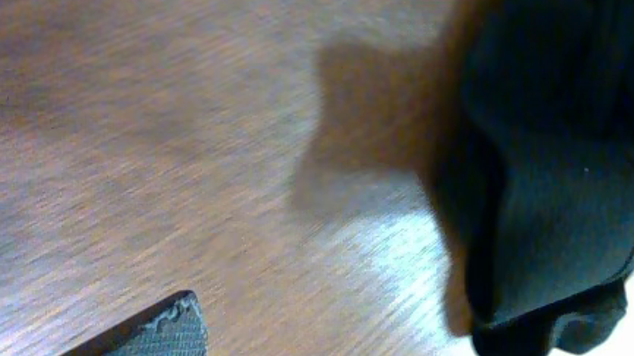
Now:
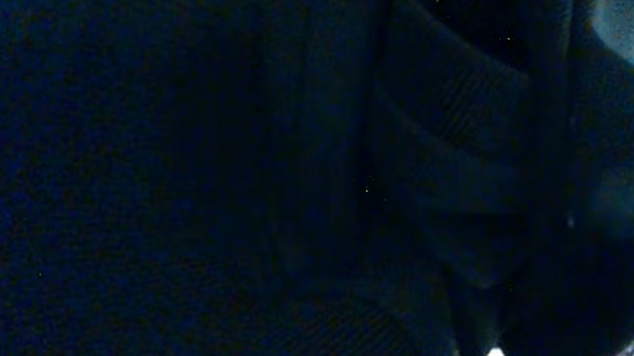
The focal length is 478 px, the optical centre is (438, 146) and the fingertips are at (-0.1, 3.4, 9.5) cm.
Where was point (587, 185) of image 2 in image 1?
out of view
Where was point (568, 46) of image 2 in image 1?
out of view
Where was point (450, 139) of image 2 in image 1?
out of view
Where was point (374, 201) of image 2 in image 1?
[618, 115]
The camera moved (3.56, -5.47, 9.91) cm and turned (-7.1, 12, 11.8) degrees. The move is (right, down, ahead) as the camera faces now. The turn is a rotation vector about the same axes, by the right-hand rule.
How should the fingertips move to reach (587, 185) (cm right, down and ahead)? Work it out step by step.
Match in image 1: out of view, so can't triangulate
Depth ~ 7.8 cm
Right of the camera = (x - centre x) * depth / focal length = (587 - 438) * 7.8 / 478 = 2.4 cm
Down from the camera = (y - centre y) * depth / focal length = (185 - 146) * 7.8 / 478 = 0.6 cm
From the fingertips = (right, down, depth) - fingertips = (2.4, 0.6, 7.8) - (-0.1, 3.4, 9.5) = (2.5, -2.8, -1.7) cm
Would closing now pinch that exact spot? no
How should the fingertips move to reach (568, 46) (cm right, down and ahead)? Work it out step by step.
Match in image 1: out of view, so can't triangulate
Depth ~ 7.8 cm
Right of the camera = (x - centre x) * depth / focal length = (568 - 438) * 7.8 / 478 = 2.1 cm
Down from the camera = (y - centre y) * depth / focal length = (46 - 146) * 7.8 / 478 = -1.6 cm
From the fingertips = (right, down, depth) - fingertips = (2.1, -1.6, 7.8) - (-0.1, 3.4, 9.5) = (2.2, -5.0, -1.7) cm
Would closing now pinch that exact spot? no
